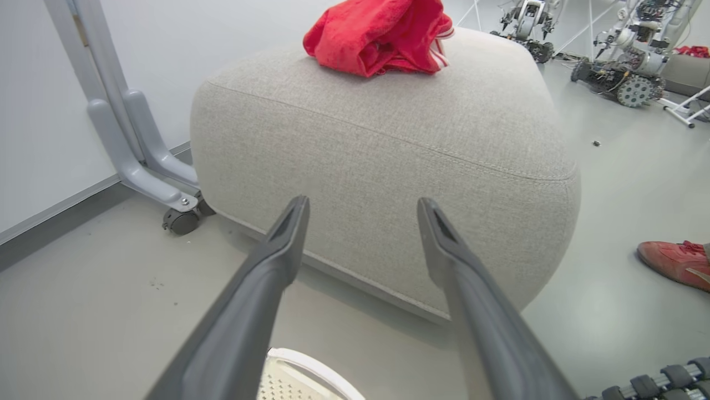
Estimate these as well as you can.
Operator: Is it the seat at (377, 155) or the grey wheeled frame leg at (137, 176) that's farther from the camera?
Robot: the grey wheeled frame leg
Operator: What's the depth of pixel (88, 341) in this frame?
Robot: 37.7 cm
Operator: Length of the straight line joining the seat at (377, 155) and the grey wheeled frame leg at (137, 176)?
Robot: 54.9 cm
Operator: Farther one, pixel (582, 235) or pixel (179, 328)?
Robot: pixel (582, 235)
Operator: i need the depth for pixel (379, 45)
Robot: 35.5 cm
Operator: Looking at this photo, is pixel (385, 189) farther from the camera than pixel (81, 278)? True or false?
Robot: false
